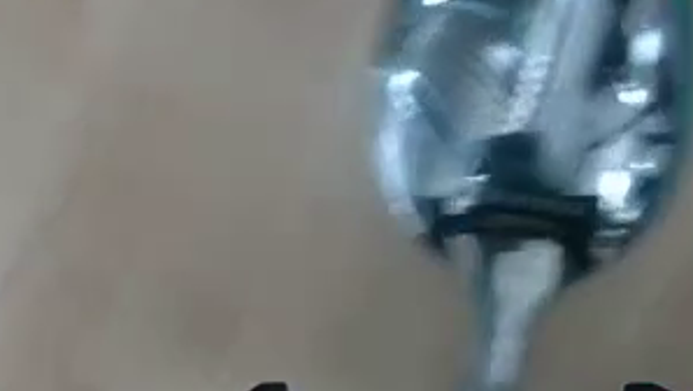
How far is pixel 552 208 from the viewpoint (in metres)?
0.098

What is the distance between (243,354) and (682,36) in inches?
2.95

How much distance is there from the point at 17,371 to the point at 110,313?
0.020 m

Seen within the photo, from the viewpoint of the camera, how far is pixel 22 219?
118 mm

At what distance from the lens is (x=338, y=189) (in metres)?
0.108

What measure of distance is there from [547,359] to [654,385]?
15mm

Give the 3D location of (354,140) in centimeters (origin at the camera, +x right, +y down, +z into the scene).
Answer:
(0.1, -0.7, 10.7)

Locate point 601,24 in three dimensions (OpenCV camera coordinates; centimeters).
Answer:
(3.2, -2.1, 9.5)

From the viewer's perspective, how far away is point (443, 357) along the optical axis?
0.107 meters

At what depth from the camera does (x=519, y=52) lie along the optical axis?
97 millimetres

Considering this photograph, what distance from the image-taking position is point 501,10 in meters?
0.097

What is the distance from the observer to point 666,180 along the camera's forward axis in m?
0.097

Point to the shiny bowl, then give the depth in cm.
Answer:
[531, 70], 9.7 cm

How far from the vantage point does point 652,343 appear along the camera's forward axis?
10.1cm
